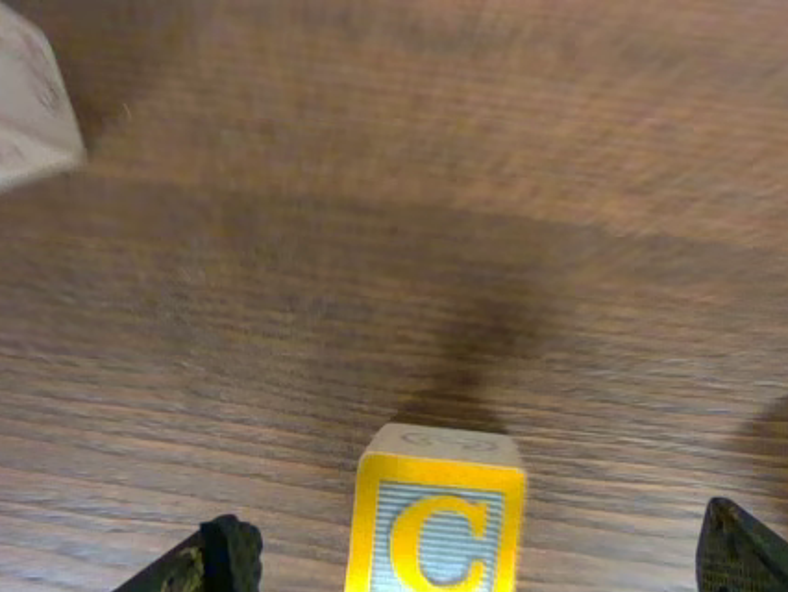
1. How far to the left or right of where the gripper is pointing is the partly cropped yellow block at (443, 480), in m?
0.002 m left
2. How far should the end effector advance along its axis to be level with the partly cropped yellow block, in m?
0.013 m
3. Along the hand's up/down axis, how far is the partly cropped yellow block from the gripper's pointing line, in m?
0.003 m up
